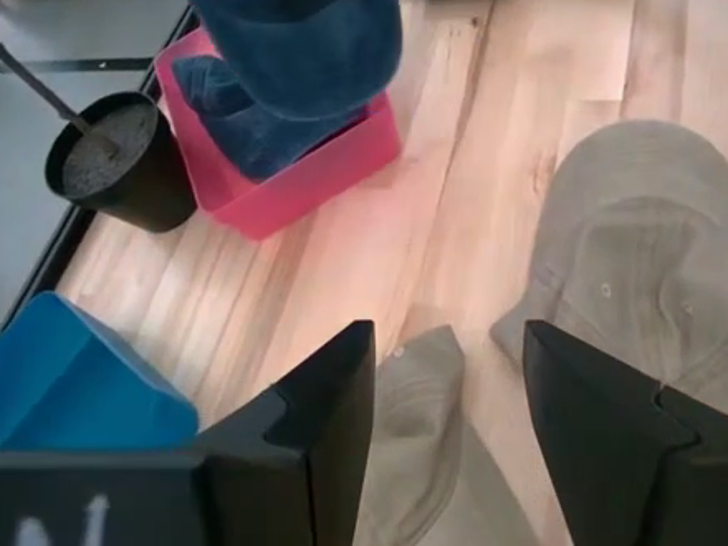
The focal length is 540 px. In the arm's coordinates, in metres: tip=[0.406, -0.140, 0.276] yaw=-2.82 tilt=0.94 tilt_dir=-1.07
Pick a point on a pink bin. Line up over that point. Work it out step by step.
Pink bin: at (290, 176)
Where the gripper would land: (525, 514)
Gap right in the picture ≈ -0.160 m
Gap up in the picture ≈ 0.257 m
Picture right, in the arm's axes = (cos(yaw), sin(yaw)) = (cos(-2.82), sin(-2.82)) = (-0.949, -0.316)
Picture up, in the arm's axes = (-sin(yaw), cos(yaw)) = (0.316, -0.949)
Move = gap right × picture right + gap up × picture up = -0.160 × (-0.949, -0.316) + 0.257 × (0.316, -0.949) = (0.233, -0.193) m
Goal = tip + move = (0.406, -0.140) + (0.233, -0.193) = (0.639, -0.333) m
Distance to move = √(0.233² + (-0.193)²) = 0.303 m
Lined up before moving (within 0.02 m)? 0.303 ≥ 0.02, so no
